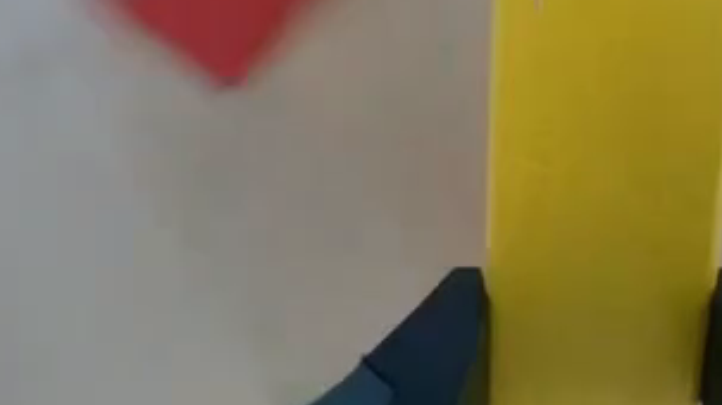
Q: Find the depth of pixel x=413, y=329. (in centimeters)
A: ~8.3 centimeters
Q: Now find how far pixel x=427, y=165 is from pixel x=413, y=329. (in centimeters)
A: ~8.1 centimeters
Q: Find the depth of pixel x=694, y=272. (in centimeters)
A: ~8.6 centimeters
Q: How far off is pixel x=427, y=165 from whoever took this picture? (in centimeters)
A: ~16.1 centimeters
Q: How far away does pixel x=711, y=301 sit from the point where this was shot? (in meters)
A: ~0.086 meters
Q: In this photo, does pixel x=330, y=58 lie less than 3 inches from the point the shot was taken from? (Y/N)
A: N
